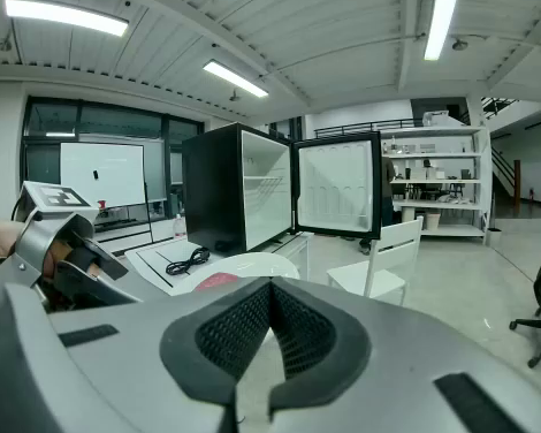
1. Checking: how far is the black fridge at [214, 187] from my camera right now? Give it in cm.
~61.4cm
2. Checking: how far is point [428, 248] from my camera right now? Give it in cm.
~202.2cm
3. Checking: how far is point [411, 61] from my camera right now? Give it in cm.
~155.1cm
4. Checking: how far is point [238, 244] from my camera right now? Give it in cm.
~60.1cm
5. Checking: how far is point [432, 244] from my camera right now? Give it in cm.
~210.4cm
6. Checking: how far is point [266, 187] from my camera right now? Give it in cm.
~94.1cm
